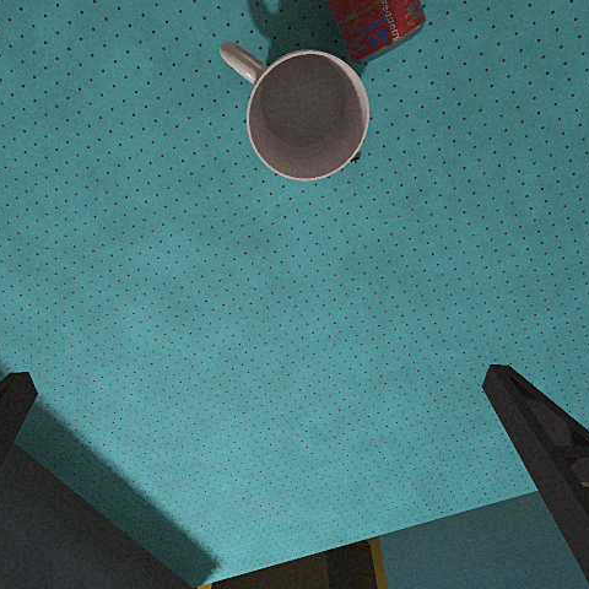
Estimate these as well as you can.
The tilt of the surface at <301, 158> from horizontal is 87°.
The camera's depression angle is 59°.
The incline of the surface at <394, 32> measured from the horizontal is 2°.
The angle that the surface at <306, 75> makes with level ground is 0°.
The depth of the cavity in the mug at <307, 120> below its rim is 8 cm.
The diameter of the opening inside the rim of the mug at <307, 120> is 7 cm.
